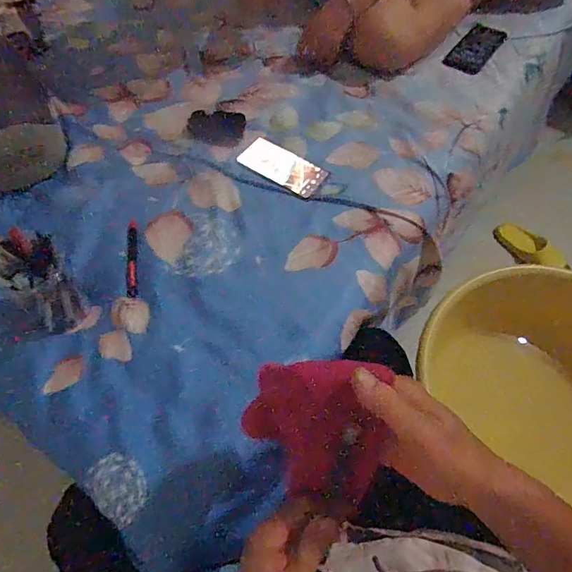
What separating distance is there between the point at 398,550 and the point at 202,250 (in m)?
0.477

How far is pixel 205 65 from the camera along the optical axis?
952 millimetres

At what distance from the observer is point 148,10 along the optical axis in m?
1.032

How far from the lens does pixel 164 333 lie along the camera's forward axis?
2.030ft

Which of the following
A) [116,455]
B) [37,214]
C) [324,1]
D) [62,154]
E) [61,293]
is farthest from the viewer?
[324,1]

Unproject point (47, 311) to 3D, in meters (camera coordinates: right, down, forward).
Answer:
(-0.327, 0.035, 0.595)

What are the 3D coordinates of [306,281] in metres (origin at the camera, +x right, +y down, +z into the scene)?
(0.032, -0.007, 0.667)

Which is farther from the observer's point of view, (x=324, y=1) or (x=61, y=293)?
(x=324, y=1)

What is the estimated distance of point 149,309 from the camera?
634mm

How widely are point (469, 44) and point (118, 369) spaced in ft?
3.088

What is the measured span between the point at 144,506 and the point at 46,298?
11.90 inches

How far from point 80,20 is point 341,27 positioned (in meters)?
0.621

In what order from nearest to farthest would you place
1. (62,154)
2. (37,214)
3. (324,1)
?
1. (37,214)
2. (62,154)
3. (324,1)

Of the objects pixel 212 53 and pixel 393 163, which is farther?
pixel 212 53

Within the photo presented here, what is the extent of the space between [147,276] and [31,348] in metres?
0.182

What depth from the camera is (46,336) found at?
59.2 centimetres

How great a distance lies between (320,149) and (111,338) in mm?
492

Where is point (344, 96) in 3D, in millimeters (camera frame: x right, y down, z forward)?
(118, -379, 863)

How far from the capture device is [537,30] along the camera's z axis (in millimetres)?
967

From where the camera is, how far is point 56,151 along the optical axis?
80.0 cm

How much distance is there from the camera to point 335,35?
0.910 meters

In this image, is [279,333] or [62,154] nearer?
[279,333]

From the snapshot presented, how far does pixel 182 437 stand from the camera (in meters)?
0.555
